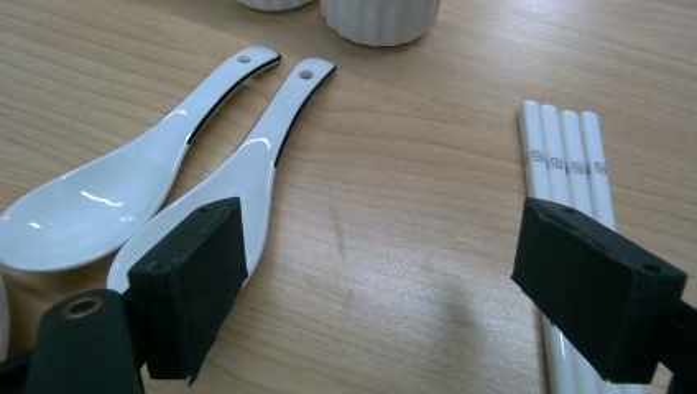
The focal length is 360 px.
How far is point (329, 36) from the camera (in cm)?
18.8
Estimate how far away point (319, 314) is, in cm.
12.1
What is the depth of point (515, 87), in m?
0.17
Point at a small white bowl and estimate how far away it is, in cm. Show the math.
Pixel: (375, 22)
Edges: (327, 22), (433, 22)
Apparent size = 433 - 327 = 106 px
Physical size ≈ 5.3 cm
Distance from the camera = focal length × physical size / apparent size = 360 × 5.3 / 106 = 18.0 cm
